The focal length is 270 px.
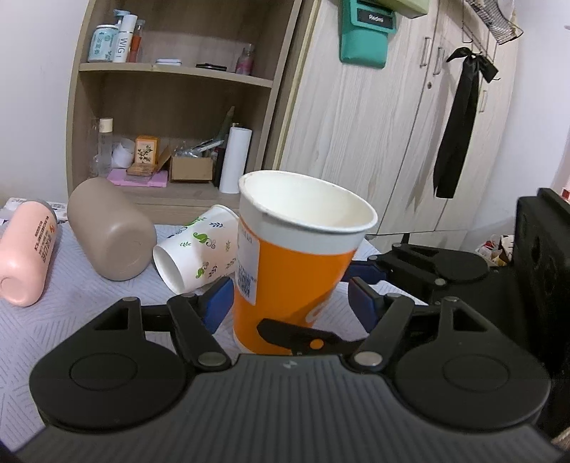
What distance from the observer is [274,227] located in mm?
128

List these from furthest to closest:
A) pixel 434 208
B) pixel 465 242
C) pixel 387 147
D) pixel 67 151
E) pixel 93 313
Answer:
pixel 465 242 → pixel 434 208 → pixel 387 147 → pixel 67 151 → pixel 93 313

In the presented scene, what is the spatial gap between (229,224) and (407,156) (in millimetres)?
656

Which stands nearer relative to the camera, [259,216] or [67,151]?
[259,216]

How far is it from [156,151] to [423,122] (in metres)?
0.797

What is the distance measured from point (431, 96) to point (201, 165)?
70.6 centimetres

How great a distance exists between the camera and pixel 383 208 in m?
0.781

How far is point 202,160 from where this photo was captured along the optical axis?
0.691m

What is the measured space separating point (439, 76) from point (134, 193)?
0.919 m

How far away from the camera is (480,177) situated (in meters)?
0.999

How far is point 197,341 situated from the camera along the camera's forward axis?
0.068 metres

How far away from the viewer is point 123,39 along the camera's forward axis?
405 mm

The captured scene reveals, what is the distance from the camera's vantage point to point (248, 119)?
69.2cm

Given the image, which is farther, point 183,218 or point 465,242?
point 465,242

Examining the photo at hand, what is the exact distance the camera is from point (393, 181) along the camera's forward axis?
0.745 meters

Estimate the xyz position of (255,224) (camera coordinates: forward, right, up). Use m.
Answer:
(0.134, -0.017, -0.001)

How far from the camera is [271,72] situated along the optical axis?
0.564m

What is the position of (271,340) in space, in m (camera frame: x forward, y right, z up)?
(0.145, -0.009, -0.070)

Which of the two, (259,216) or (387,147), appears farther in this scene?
(387,147)

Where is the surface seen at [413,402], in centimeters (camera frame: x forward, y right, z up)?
(4.2, 2.6, -3.8)

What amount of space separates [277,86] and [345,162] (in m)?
0.253

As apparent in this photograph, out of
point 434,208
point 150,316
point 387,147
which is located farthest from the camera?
point 434,208

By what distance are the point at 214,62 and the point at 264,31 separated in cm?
18.7
